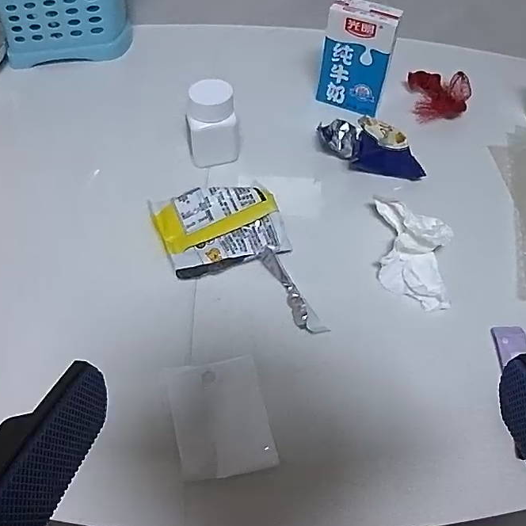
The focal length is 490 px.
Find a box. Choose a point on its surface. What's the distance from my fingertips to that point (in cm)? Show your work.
Where the fingertips would meet: pixel (299, 361), depth ≈ 13.1 cm
Box: pixel (360, 29), depth ≈ 41.8 cm
Forward = object depth - fingertip depth = 41.8 - 13.1 = 28.7 cm
Right of the fingertips ≈ 5.5 cm
Down from the fingertips ≈ -22.3 cm
Straight-line distance = sqrt(forward^2 + right^2 + down^2) = sqrt(28.7^2 + 5.5^2 + (-22.3)^2) = 36.8 cm
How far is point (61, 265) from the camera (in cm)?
34.2
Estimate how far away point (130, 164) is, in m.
0.41
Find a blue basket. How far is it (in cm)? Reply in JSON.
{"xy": [66, 11], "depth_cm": 45.2}
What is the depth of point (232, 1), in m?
0.55
